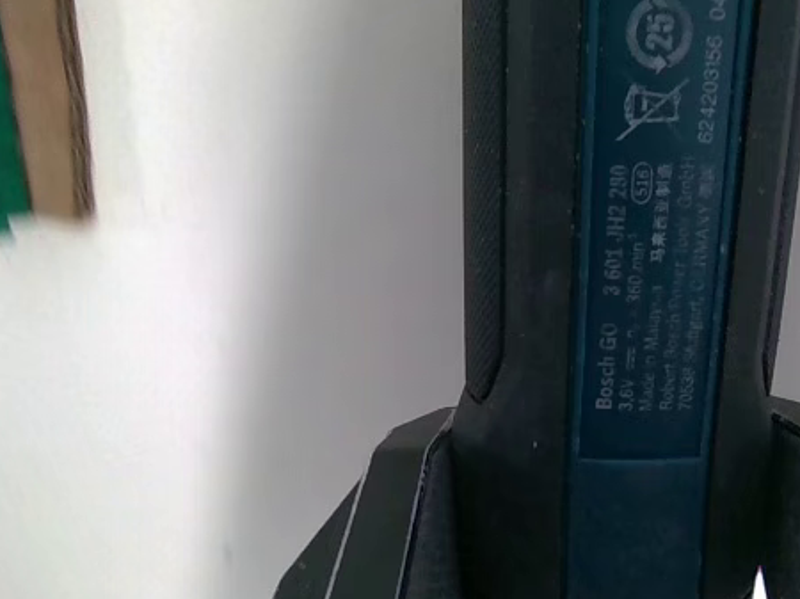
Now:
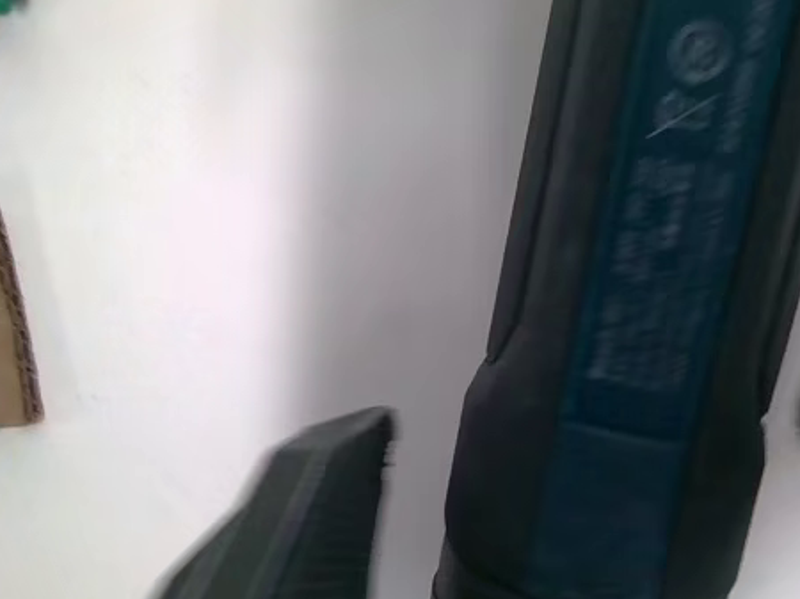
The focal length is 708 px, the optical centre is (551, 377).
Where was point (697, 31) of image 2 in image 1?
moved
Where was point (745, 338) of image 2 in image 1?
on the gripper
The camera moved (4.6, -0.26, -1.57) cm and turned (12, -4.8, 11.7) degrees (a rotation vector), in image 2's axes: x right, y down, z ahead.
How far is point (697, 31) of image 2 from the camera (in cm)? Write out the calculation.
Same point in image 1: it moved, so can't triangulate
Estimated depth ~ 6.9 cm
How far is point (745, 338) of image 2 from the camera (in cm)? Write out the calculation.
Same point in image 1: it moves with the camera, so can't triangulate
Estimated depth ~ 7.7 cm
